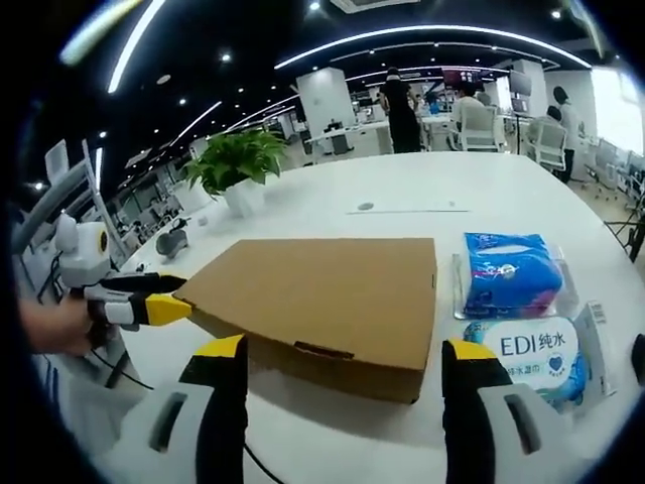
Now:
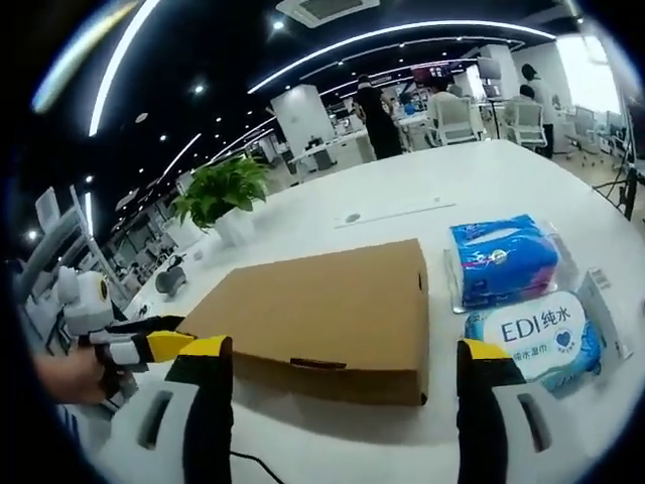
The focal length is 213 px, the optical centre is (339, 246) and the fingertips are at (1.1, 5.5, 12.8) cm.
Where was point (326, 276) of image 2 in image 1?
[338, 261]
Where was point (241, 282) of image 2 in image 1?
[247, 254]
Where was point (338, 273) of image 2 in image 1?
[351, 260]
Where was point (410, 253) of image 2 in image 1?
[425, 252]
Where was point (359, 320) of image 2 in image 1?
[369, 311]
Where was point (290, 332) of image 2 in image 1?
[297, 313]
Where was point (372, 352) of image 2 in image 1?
[380, 345]
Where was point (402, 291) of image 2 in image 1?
[415, 290]
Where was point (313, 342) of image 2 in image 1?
[320, 327]
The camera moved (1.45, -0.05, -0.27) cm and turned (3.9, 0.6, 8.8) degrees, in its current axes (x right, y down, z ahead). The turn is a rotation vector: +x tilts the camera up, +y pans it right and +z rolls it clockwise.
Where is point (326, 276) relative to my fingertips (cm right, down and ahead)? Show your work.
In image 1: (338, 261)
Lens distortion: too large to triangulate
Estimated depth ≈ 21.8 cm
Right of the camera = (x - centre x) × depth / focal length = (326 - 339) × 21.8 / 213 = -1.3 cm
Down from the camera = (y - centre y) × depth / focal length = (276 - 246) × 21.8 / 213 = 3.1 cm
Offset = (right, down, depth) - fingertips = (-1.3, 3.1, 21.8) - (1.1, 5.5, 12.8) = (-2.4, -2.4, 9.0) cm
Between the fingers? no
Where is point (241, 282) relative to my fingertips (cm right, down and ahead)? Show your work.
In image 1: (247, 254)
Lens distortion: small
Without the rotation = (247, 254) rotated by (-3.9, -0.6, -8.8) degrees = (247, 283)
Disparity in x = 247 - 241 = 6 px, too small to triangulate
Estimated depth ≈ 27.5 cm
Right of the camera ≈ -13.9 cm
Down from the camera ≈ 5.2 cm
Offset = (right, down, depth) - fingertips = (-13.9, 5.2, 27.5) - (1.1, 5.5, 12.8) = (-15.0, -0.3, 14.7) cm
Between the fingers? no
